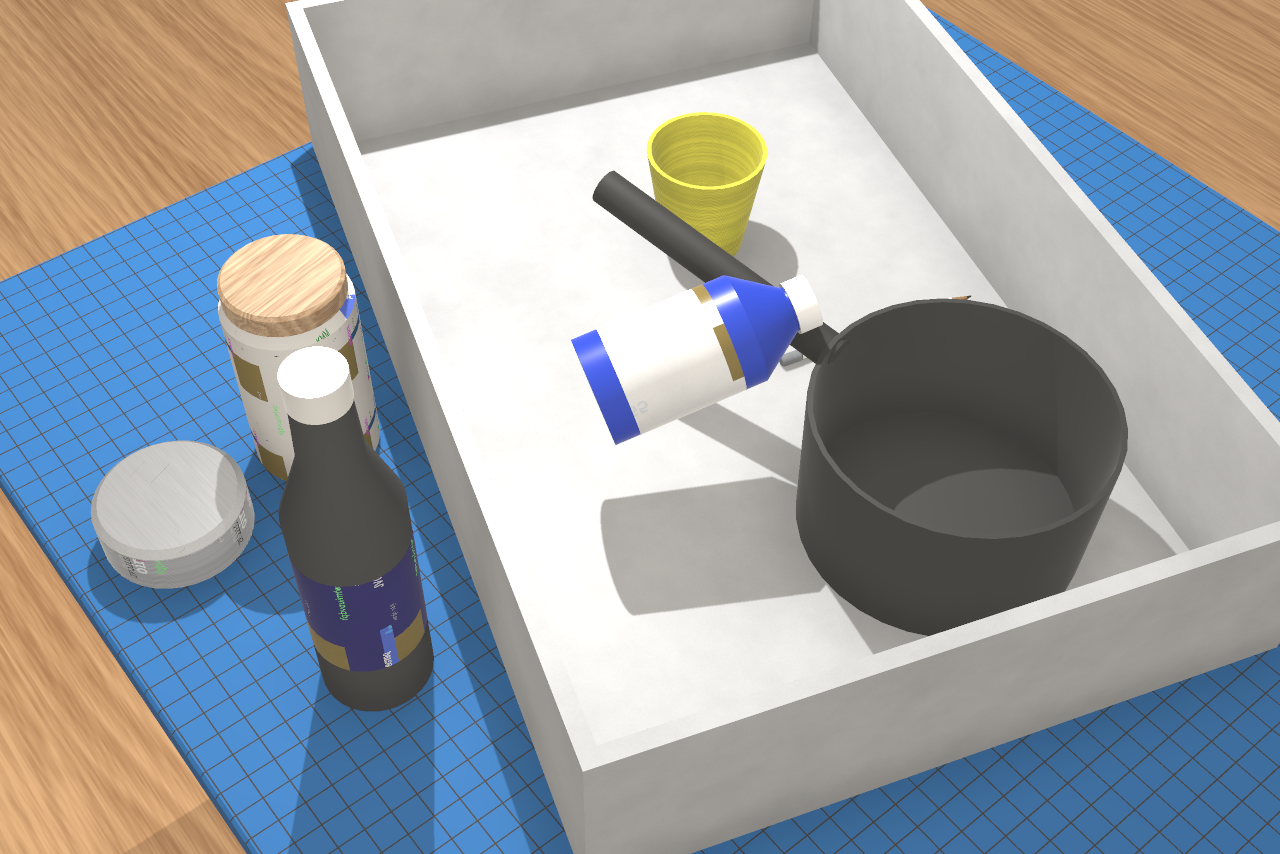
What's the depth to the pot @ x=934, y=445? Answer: 915 millimeters
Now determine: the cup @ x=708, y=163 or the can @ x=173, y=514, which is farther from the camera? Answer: the cup
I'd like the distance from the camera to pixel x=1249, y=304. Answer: 1007 millimeters
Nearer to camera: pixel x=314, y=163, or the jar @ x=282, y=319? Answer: the jar @ x=282, y=319
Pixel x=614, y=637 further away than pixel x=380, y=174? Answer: nope
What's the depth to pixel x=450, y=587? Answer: 853 millimeters
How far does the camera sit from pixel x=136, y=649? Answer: 824 millimeters
